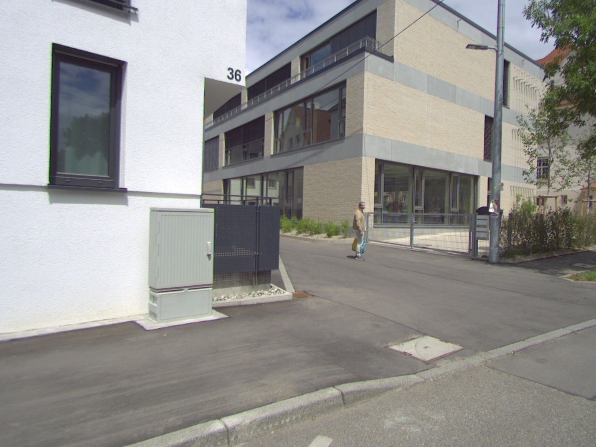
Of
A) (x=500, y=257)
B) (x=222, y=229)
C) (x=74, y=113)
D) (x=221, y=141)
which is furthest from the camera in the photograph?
(x=221, y=141)

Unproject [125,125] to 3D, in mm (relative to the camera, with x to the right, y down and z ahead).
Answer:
(-2182, -1192, 5302)

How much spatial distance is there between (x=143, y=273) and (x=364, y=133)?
13748mm

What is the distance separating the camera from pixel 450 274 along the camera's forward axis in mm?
9666

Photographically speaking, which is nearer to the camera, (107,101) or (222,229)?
(107,101)

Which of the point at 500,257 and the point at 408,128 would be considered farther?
the point at 408,128

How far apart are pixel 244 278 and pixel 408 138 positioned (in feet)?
49.3

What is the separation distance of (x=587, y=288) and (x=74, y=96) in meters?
9.50

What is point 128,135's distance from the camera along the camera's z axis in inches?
210

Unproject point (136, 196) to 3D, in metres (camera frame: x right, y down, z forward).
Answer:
(-2.08, -0.33, 5.42)

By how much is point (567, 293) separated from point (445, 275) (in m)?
2.54

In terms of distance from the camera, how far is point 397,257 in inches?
496

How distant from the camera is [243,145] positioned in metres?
29.8

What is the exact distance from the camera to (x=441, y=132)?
2118 cm

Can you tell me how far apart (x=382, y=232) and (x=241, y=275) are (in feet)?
42.1

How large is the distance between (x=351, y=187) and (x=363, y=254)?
5645mm

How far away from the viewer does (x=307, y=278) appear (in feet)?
29.0

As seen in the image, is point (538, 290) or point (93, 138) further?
point (538, 290)

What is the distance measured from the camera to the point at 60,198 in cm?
489

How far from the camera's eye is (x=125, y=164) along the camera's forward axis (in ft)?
17.4

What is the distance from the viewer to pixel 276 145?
83.2 ft

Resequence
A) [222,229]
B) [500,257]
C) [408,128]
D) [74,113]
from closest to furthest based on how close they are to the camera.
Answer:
1. [74,113]
2. [222,229]
3. [500,257]
4. [408,128]

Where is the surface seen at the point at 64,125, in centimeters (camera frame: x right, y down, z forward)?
(-285, -116, 513)
